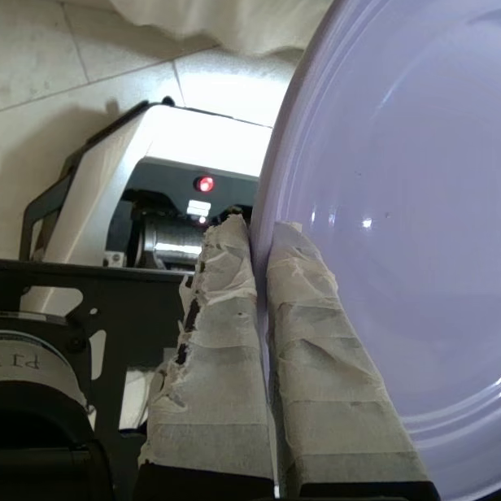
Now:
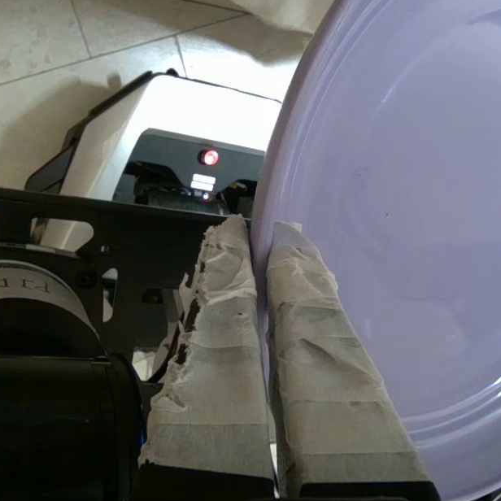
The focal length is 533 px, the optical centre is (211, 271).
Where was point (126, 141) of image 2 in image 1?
[123, 170]
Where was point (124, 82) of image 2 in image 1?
[121, 109]
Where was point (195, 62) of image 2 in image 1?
[192, 85]
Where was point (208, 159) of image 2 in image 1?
[204, 186]
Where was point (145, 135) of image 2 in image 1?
[142, 163]
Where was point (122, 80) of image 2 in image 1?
[120, 106]
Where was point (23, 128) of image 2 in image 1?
[22, 152]
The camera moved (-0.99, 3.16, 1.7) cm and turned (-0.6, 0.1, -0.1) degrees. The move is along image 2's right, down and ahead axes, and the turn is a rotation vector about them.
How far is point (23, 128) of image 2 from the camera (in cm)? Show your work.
Match in image 1: (22, 152)
Lens distortion: small
With the camera's turn undone = (22, 152) rotated by (0.6, -0.1, 0.1) degrees = (21, 146)
Disparity in y = 146 − 128 = 18 px
Pixels from centre = 146 − 271 = -125 px
Depth = (focal length × move down − pixels from centre × move ahead) ÷ disparity = (533 × 3.16 − (-125) × 1.7) ÷ 18 = (1684.28 − (-212.5)) ÷ 18 = 1896.78 ÷ 18 = 105.4 cm
